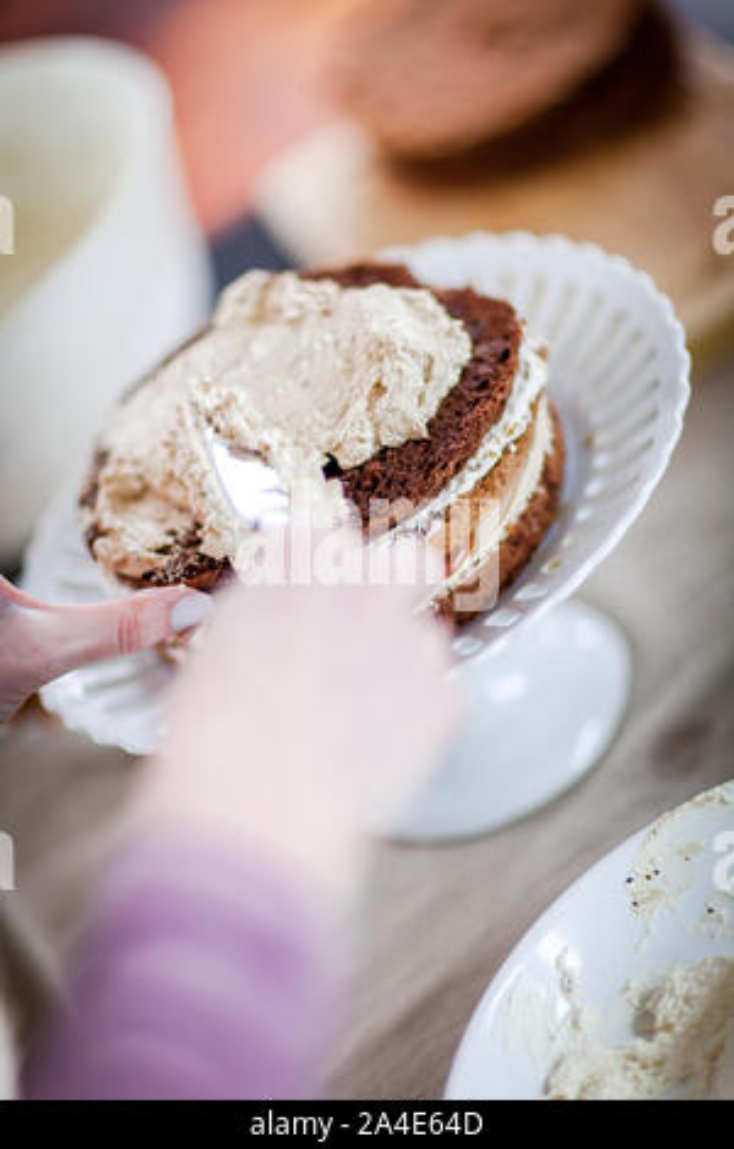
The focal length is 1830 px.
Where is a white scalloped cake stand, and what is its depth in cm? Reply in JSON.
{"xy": [497, 653], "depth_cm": 74.0}
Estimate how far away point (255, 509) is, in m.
0.644
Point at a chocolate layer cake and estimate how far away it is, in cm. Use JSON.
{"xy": [346, 426], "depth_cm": 64.9}
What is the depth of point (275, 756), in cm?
61.4
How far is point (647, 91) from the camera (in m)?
0.979
